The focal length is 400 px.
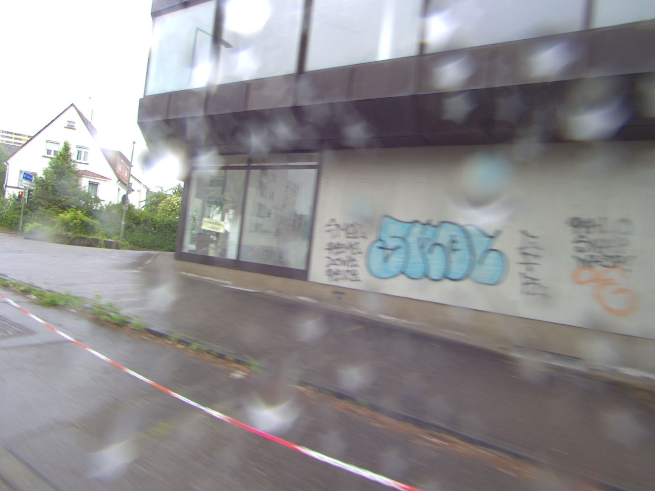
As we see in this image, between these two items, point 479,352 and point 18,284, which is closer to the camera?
point 479,352

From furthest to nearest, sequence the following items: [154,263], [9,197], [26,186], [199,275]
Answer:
1. [9,197]
2. [26,186]
3. [154,263]
4. [199,275]

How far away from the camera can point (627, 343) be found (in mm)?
6271

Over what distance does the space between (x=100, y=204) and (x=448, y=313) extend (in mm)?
36223

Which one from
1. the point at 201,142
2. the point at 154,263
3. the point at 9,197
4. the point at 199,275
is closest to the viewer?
the point at 201,142

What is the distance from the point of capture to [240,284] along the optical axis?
402 inches

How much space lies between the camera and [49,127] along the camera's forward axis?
3457 centimetres

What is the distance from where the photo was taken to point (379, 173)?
28.2 feet

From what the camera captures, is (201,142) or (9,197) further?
(9,197)

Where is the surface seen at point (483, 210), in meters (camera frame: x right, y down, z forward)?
(2.88, -0.63, 7.49)

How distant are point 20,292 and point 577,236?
9.74 metres

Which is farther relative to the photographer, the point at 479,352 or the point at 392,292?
the point at 392,292

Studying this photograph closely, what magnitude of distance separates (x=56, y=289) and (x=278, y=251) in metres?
5.84

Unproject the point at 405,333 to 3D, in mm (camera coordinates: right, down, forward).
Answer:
(1416, 1546, 7357)

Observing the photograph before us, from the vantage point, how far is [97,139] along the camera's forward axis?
125ft

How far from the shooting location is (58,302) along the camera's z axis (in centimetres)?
649

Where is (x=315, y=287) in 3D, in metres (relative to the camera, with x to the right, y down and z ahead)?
(-0.27, 0.92, 9.12)

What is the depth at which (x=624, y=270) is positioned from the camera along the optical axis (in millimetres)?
6363

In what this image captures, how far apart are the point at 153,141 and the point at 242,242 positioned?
361 cm

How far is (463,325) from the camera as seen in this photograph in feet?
24.6

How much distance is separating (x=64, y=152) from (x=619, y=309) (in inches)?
1501

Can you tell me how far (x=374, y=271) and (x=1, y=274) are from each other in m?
7.72

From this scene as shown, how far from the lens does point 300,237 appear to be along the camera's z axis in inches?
449
